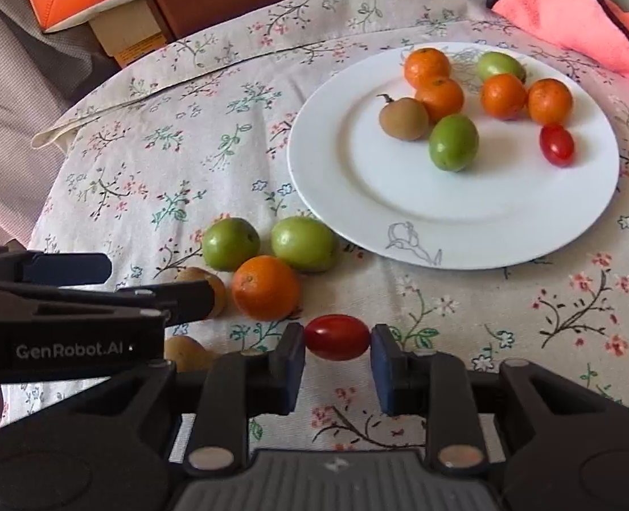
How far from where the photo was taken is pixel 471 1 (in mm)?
329

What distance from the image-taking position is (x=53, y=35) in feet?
1.454

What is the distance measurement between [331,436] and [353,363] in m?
0.035

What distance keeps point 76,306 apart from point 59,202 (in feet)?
0.895

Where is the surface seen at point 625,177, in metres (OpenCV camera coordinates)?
(0.184, -0.044, 0.199)

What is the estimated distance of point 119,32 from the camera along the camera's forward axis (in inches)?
19.22

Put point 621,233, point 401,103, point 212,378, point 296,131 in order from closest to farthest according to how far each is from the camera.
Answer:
point 212,378
point 621,233
point 401,103
point 296,131

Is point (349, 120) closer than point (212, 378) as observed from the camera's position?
No

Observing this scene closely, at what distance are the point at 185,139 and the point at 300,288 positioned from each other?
181 millimetres

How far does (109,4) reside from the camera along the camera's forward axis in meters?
0.421

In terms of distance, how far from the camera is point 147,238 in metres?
0.276

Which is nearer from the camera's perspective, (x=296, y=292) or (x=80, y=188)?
(x=296, y=292)

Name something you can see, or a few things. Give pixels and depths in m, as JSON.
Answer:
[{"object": "cherry tomato", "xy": [337, 337], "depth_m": 0.133}]

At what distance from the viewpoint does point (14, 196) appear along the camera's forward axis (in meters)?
0.544

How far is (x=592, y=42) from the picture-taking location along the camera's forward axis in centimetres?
24.7

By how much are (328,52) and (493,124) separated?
0.570ft

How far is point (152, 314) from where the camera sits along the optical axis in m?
0.132

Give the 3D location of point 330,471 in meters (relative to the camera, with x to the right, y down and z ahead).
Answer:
(0.002, 0.031, 0.056)
